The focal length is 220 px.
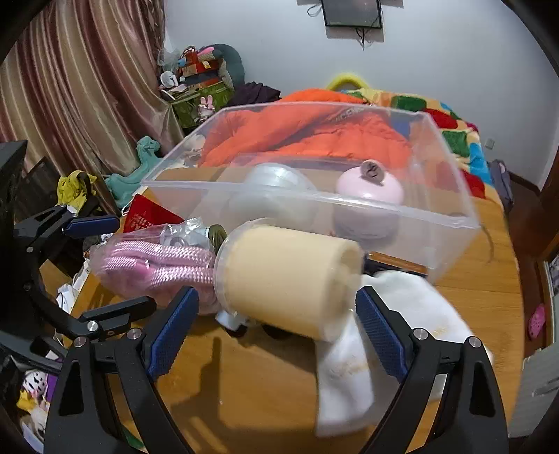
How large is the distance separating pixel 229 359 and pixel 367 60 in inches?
70.61

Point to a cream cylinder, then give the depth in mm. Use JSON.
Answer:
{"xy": [290, 279], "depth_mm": 93}

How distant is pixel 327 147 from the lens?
0.252 metres

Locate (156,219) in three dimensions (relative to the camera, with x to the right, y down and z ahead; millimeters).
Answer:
(-117, -12, 190)

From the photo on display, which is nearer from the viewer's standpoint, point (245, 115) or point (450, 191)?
point (450, 191)

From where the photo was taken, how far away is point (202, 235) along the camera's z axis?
0.127 metres

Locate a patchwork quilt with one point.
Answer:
(454, 122)

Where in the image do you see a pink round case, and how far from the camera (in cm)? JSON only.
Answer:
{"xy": [370, 189], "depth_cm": 15.0}

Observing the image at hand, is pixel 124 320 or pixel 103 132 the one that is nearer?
pixel 124 320

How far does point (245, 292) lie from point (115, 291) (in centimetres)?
12.4

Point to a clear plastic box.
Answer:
(447, 224)

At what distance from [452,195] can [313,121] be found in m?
0.175

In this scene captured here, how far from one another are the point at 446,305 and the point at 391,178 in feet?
0.356

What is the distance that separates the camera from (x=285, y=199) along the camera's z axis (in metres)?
0.122

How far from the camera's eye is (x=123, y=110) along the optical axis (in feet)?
4.127

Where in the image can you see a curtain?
(70, 105)

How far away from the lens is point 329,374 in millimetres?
99

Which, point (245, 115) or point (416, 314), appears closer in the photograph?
point (416, 314)

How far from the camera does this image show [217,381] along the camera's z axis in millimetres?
124

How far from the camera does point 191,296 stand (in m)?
0.101

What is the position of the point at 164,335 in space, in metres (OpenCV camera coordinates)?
(-0.044, 0.040, 0.069)

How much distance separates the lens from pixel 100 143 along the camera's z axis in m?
1.163

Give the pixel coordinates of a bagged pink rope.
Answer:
[157, 265]
